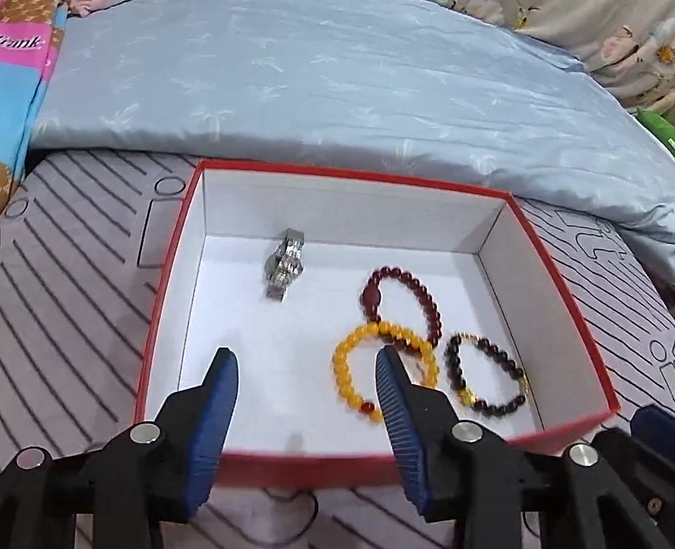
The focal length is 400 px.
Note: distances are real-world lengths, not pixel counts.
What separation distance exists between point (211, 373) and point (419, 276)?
0.702 feet

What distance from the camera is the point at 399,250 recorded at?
30.8 centimetres

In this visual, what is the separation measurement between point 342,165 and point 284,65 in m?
0.197

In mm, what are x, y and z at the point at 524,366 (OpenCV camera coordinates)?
(129, 64, 252)

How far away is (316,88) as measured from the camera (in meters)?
0.413

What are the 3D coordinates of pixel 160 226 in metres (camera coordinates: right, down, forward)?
(-0.131, -0.035, 0.278)

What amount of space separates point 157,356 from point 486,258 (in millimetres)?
256

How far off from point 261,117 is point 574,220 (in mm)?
358

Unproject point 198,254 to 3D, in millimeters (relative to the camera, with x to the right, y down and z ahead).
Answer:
(-92, -13, 255)

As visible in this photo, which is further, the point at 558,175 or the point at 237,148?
the point at 558,175

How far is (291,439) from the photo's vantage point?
0.195 meters

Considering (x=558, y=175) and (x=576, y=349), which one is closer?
(x=576, y=349)

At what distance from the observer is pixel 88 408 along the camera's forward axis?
0.580 ft

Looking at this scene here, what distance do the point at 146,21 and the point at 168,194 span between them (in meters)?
0.453

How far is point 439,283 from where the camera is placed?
0.293 metres

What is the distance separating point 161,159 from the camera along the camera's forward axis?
12.93 inches

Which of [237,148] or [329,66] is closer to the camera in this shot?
[237,148]

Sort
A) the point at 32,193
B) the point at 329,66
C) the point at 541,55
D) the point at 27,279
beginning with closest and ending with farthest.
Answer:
the point at 27,279 → the point at 32,193 → the point at 329,66 → the point at 541,55

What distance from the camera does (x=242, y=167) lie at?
24.7 cm

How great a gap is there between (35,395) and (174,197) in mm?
190

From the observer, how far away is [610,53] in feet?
2.837

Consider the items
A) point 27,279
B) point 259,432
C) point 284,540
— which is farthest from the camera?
point 27,279

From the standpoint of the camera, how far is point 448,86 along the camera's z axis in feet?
1.698
